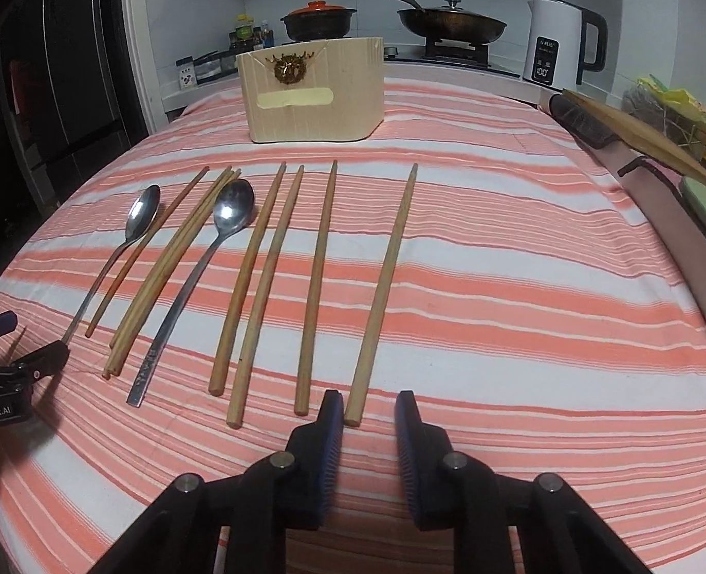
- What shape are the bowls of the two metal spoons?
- Oval
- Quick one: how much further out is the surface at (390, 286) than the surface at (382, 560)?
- The gap is 0.090 m.
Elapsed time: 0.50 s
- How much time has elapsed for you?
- 0.50 s
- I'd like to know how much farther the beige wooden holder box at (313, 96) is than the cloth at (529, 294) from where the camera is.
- It's 0.140 m farther away.
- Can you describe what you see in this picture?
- Chopsticks and two metal spoons lie on a striped tablecloth in front of my gripper, with a beige box behind them and cookware and an electric kettle in the background.
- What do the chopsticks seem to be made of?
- Wood or bamboo
